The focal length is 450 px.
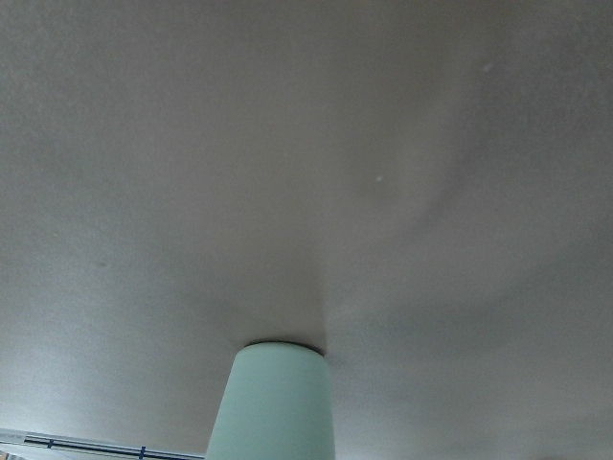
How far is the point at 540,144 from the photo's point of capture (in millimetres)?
115

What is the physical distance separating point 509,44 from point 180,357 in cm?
26.7

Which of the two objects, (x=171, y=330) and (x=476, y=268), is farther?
(x=171, y=330)

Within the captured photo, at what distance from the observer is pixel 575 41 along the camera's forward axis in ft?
0.30

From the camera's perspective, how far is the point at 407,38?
0.308 feet

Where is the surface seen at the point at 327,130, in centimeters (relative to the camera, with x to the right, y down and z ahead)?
(0.5, -2.7, 11.8)

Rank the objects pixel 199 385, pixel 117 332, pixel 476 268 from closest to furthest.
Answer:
pixel 476 268, pixel 117 332, pixel 199 385

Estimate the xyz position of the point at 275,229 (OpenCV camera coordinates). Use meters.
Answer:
(-0.011, -0.001, 0.159)

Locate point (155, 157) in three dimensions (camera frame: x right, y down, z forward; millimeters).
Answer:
(-45, -22, 132)

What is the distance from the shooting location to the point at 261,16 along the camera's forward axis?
0.304 ft

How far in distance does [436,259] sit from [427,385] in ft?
0.55

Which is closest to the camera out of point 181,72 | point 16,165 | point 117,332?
point 181,72

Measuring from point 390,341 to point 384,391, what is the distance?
100 mm

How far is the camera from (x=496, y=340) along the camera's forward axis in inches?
8.95

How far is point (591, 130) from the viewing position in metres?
0.11

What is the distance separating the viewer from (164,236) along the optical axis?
0.17 metres

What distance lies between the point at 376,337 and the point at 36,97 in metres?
0.19

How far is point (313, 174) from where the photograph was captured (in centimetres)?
13.2

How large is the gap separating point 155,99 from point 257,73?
0.03m

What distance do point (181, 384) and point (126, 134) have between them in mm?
279

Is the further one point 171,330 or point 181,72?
point 171,330

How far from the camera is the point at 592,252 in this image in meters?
0.15

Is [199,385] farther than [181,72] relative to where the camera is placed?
Yes
